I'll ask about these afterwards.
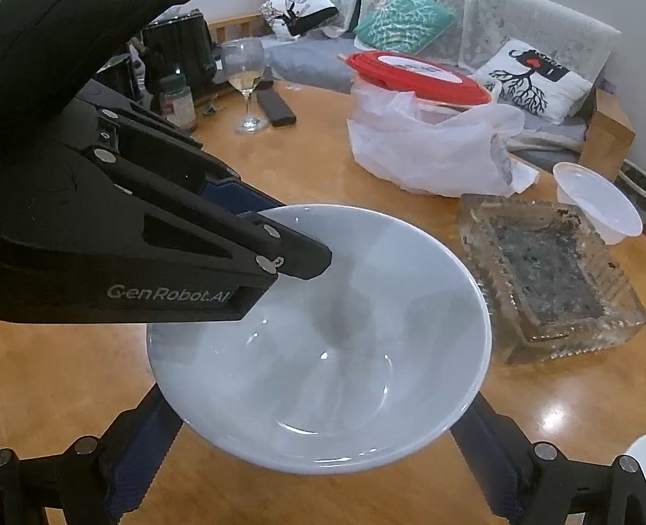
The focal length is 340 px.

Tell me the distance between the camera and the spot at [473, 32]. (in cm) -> 109.4cm.
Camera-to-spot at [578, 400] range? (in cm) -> 18.1cm.
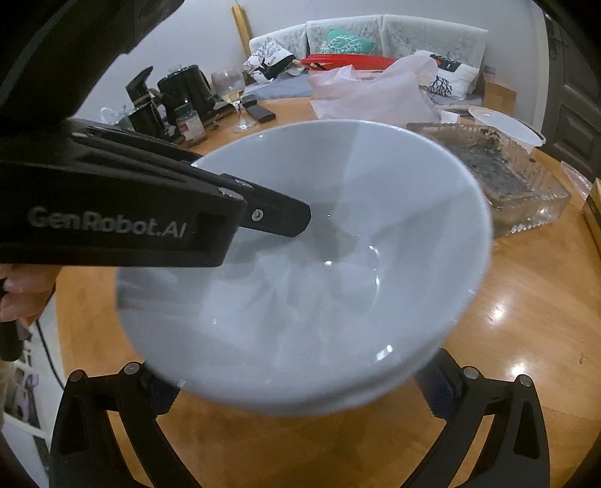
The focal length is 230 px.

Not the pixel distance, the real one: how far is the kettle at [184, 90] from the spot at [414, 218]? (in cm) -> 58.5cm.
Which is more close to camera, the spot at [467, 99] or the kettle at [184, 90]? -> The kettle at [184, 90].
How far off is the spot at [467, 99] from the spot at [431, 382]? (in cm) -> 126.8cm.
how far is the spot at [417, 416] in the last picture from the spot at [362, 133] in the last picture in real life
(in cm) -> 14.5cm.
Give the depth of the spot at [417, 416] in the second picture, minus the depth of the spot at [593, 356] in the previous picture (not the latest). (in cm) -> -11.7cm.
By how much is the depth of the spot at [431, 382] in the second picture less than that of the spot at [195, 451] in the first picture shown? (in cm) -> 9.6cm.
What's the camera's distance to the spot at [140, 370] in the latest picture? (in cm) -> 6.5cm.
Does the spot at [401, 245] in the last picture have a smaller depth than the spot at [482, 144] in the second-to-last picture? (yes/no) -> Yes.
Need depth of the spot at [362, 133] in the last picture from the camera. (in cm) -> 9.4cm.
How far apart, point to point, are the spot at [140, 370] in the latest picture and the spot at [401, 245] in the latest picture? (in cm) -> 12.3cm.
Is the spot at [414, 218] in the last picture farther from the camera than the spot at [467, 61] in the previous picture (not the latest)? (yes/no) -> No.
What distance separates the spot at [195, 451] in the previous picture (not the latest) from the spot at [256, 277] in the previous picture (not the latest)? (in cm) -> 14.6cm.
